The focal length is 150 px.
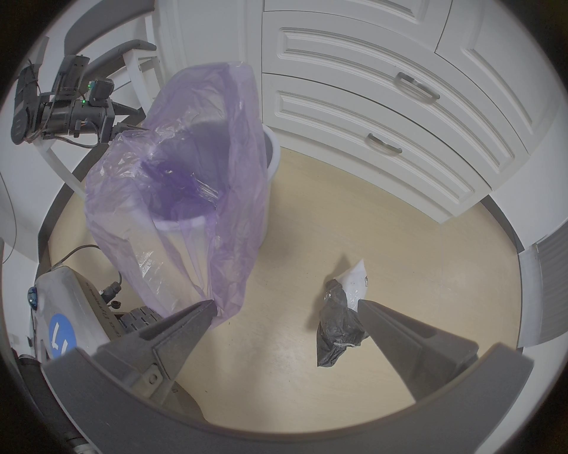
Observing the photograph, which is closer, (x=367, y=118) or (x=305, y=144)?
(x=367, y=118)

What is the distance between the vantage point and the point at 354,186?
0.489m

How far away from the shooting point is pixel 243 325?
293 millimetres

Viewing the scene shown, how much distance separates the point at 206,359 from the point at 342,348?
0.283 m

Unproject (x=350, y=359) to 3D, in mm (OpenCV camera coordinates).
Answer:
(153, 304, 268)

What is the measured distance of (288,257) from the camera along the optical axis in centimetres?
37.1

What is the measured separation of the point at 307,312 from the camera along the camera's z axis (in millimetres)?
316

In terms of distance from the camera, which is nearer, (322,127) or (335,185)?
(322,127)

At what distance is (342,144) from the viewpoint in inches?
16.57

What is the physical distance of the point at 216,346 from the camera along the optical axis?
0.264m

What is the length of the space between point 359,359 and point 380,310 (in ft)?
1.145

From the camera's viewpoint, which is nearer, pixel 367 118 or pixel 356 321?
pixel 356 321

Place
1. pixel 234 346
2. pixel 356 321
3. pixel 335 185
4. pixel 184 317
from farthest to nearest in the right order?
pixel 335 185
pixel 234 346
pixel 356 321
pixel 184 317

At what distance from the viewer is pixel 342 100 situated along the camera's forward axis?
310 mm

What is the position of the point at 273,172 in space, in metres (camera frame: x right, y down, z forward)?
(-0.011, -0.062, 0.166)

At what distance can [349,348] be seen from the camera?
28.0 cm

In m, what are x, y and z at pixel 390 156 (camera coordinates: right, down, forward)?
(0.316, -0.210, 0.373)

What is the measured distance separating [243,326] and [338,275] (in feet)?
0.832

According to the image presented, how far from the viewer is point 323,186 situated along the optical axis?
0.477 metres

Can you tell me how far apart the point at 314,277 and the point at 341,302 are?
0.097 meters

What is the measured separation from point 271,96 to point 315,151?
0.766 ft

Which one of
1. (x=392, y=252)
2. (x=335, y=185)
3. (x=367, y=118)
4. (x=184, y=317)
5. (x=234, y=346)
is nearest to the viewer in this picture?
(x=184, y=317)

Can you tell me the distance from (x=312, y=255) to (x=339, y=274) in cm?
8.4
